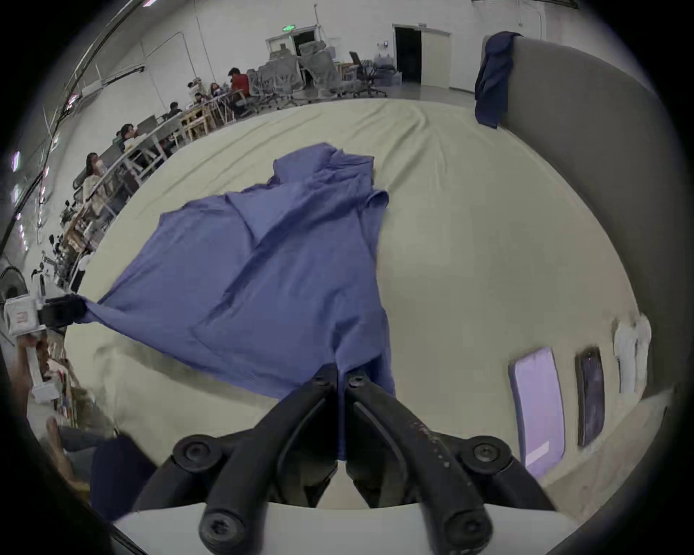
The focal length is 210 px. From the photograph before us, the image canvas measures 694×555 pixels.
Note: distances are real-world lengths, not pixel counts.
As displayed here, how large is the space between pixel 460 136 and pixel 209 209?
0.712 meters

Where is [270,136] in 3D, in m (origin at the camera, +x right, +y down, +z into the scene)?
(-0.268, -0.494, 0.575)

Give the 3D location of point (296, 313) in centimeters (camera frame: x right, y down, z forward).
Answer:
(-5.2, 3.5, 20.2)

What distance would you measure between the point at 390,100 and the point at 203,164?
3.009 feet

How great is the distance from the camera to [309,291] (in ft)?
0.735

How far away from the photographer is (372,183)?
0.345 m

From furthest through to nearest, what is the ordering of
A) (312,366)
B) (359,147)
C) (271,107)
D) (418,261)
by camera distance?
1. (271,107)
2. (359,147)
3. (418,261)
4. (312,366)

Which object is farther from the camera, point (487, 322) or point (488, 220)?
point (488, 220)

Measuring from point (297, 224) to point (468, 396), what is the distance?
0.957 feet

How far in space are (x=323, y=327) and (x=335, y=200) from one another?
18.8cm

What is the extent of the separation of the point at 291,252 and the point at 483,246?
0.887 feet

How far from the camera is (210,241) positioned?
22.9cm

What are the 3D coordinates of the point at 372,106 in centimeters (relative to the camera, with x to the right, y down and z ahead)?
(11.1, -76.5, 70.2)

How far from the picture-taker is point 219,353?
19.3cm

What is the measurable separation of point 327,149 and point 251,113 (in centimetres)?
493.6

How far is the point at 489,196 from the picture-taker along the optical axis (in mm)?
312

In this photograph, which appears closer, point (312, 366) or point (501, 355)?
point (312, 366)

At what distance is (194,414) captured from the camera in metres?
0.169

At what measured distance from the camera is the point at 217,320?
21.0 cm

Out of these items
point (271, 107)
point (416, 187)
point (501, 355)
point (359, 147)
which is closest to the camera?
point (501, 355)

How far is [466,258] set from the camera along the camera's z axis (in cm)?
24.7

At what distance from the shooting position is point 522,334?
184mm

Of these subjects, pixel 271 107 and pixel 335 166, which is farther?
pixel 271 107
